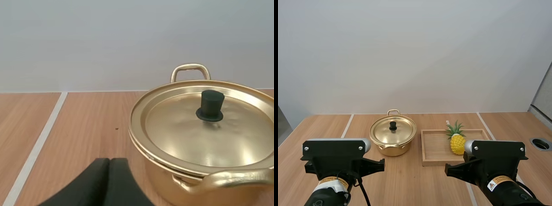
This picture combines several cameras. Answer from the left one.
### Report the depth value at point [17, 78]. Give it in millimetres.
484

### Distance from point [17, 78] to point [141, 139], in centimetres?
33.3

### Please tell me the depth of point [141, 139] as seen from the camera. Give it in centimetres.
24.9

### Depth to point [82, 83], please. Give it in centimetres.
48.6

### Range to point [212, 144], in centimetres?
23.8

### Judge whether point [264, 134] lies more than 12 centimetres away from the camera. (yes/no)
yes

